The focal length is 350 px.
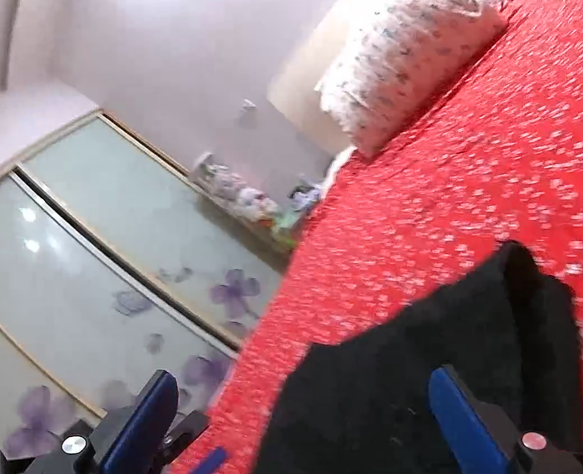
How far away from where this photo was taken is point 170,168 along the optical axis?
2.490m

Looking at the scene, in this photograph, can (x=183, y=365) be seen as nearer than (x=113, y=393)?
No

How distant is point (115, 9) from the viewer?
1860mm

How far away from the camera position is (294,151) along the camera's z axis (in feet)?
6.905

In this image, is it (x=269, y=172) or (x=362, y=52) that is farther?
(x=269, y=172)

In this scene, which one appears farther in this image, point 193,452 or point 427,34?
point 427,34

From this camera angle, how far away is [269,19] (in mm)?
1668

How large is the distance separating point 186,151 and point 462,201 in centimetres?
230.2

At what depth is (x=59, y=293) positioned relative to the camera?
153.3cm

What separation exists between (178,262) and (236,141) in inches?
34.03

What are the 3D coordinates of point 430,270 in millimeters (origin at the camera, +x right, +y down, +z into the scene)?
(160, 36, 374)

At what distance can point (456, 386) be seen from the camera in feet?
0.292

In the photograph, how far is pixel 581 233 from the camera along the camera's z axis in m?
0.193

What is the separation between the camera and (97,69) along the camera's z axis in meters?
2.215

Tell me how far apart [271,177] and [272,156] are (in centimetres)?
14.8

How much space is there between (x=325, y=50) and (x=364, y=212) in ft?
3.869

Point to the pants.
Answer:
(417, 417)

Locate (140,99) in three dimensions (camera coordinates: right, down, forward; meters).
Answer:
(-1.128, -1.056, 2.274)
